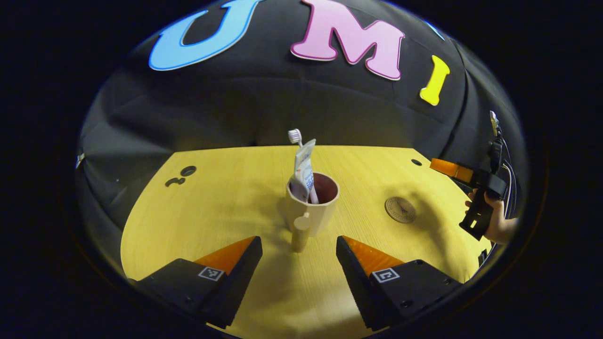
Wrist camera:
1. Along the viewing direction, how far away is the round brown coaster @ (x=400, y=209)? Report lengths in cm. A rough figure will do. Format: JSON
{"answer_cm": 30}
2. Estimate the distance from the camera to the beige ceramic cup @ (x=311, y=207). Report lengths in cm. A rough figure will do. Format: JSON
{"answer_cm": 18}
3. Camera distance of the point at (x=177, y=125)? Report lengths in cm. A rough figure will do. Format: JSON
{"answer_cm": 31}
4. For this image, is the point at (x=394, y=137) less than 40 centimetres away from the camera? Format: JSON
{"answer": false}
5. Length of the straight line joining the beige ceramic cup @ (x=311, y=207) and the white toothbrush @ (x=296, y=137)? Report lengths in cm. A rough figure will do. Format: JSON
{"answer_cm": 11}
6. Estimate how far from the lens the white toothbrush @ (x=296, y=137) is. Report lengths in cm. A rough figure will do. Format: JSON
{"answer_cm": 20}
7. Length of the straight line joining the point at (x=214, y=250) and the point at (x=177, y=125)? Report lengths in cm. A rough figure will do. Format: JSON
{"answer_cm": 39}
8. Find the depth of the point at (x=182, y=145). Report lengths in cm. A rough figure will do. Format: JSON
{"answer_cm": 37}
